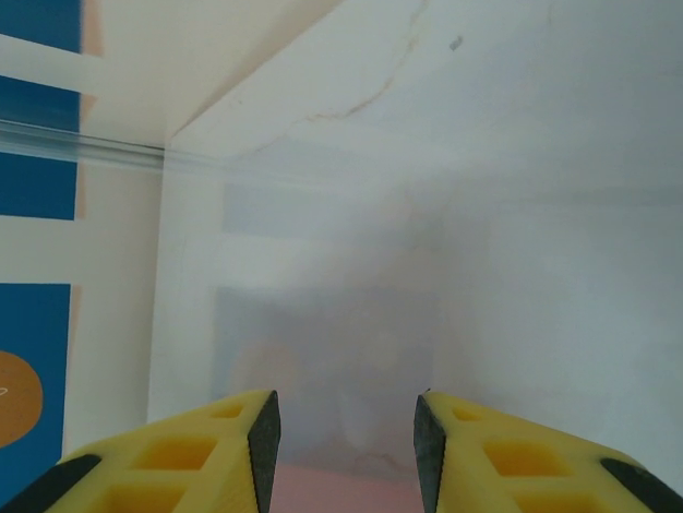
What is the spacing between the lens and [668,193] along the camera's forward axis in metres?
0.102

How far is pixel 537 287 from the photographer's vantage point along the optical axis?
0.428ft

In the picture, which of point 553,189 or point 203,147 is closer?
point 553,189

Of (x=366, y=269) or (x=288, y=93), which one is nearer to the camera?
(x=366, y=269)

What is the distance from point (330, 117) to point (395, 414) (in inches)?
6.39

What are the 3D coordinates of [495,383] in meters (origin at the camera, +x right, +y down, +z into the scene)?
(0.051, 0.042, 0.142)

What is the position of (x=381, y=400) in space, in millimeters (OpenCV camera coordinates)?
(18, 65, 193)

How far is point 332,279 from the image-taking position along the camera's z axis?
235 mm

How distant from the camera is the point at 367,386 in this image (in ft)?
0.665

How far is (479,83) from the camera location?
6.02 inches

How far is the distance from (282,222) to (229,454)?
0.782ft

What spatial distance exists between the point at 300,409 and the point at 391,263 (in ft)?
0.401

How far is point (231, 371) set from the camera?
371mm

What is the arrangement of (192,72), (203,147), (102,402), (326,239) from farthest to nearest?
(102,402) > (203,147) > (192,72) > (326,239)

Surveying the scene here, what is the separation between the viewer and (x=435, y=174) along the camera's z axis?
170 millimetres

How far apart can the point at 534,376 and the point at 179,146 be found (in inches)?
23.88

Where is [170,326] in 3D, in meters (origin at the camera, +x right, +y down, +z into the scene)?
(-0.247, 0.102, 0.620)

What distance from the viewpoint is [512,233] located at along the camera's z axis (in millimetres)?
139

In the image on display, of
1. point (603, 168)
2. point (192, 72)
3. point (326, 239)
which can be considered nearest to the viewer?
point (603, 168)

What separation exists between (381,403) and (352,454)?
37 mm

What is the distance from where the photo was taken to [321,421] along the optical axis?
23.8 centimetres

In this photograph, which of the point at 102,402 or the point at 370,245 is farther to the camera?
the point at 102,402

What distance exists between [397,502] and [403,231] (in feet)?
0.378
